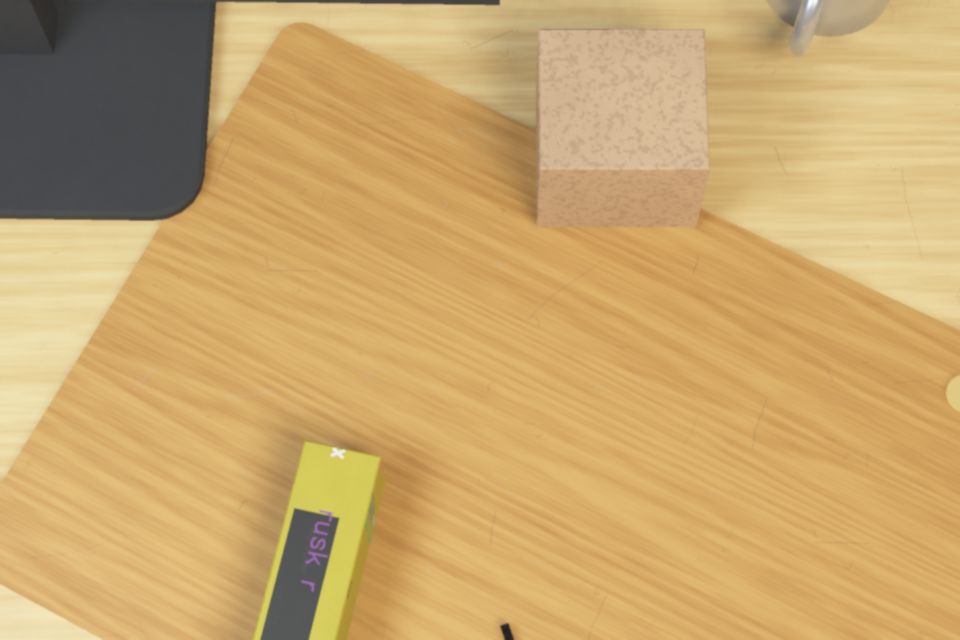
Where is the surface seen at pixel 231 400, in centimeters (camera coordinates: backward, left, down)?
(-103.1, 12.5, 4.0)

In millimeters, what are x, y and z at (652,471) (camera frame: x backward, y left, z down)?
(-1017, -85, 75)

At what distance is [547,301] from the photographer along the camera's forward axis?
3.434 ft

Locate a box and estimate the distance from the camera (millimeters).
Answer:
(621,127), 996 millimeters

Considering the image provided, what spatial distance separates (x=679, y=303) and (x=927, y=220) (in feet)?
0.452

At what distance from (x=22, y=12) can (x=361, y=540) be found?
32.2 centimetres

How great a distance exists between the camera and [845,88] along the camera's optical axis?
1.088 metres

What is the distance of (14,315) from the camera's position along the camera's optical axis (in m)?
1.050

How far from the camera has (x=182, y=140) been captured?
3.501 feet

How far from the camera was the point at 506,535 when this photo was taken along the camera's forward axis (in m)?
1.007

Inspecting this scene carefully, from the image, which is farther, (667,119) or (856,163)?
(856,163)

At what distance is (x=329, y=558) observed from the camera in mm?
959

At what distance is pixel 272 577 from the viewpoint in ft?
3.136

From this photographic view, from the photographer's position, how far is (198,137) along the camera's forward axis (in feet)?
3.503

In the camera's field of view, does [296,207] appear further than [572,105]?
Yes

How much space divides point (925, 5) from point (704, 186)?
191mm

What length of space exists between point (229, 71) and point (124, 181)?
0.282 ft
